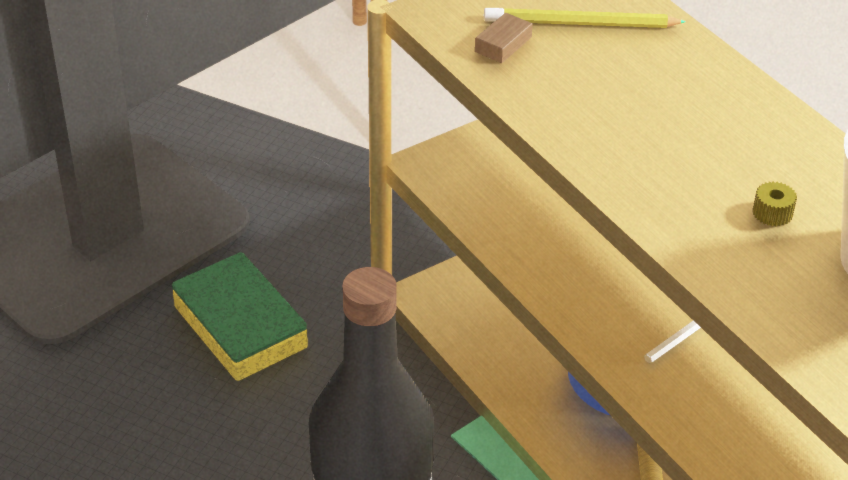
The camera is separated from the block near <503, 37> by 107 cm.
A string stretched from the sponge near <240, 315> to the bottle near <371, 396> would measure 35 cm.
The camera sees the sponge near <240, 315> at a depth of 126 cm.
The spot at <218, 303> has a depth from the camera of 127 cm.
